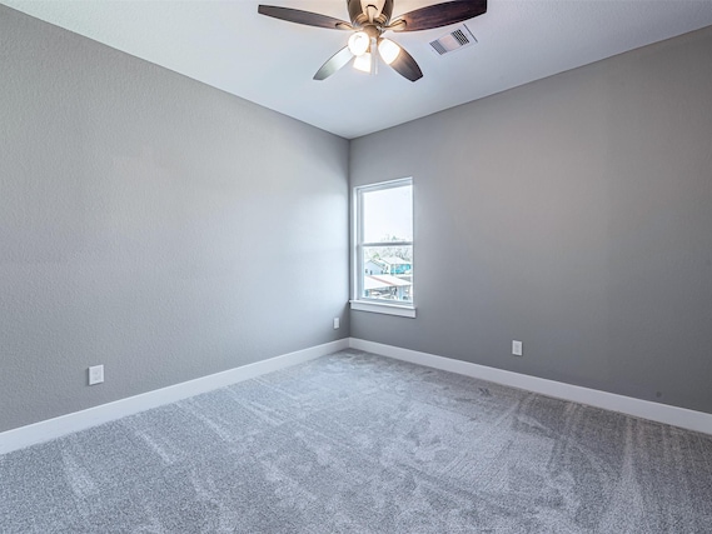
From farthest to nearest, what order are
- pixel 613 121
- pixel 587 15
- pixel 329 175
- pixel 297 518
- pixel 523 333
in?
pixel 329 175 > pixel 523 333 > pixel 613 121 > pixel 587 15 > pixel 297 518

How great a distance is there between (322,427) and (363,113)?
2.98 meters

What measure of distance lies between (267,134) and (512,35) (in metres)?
2.29

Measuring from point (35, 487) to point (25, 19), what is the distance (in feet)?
8.96

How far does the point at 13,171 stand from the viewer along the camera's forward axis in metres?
2.15

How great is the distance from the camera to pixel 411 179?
385 centimetres

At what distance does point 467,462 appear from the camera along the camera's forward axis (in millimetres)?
1974

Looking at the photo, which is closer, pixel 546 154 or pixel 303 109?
pixel 546 154

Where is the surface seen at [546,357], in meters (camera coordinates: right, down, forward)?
(1.61, 0.76, 2.92)

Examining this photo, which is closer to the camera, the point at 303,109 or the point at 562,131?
the point at 562,131

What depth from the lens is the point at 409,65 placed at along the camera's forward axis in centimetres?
225

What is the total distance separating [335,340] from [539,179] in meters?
2.78

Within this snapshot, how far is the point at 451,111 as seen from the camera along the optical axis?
136 inches

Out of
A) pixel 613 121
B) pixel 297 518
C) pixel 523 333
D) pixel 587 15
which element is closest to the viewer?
pixel 297 518

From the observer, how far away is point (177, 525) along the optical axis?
1512 mm

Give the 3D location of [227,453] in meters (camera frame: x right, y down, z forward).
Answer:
(-0.77, 1.12, 2.08)

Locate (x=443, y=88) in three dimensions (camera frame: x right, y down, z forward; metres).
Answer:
(0.78, -1.59, 3.06)

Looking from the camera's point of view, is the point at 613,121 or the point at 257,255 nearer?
the point at 613,121

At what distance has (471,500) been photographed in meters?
1.66

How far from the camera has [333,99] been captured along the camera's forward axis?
3291 mm

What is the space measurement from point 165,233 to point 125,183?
1.48 ft

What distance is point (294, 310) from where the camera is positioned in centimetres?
378

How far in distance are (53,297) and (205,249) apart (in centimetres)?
108
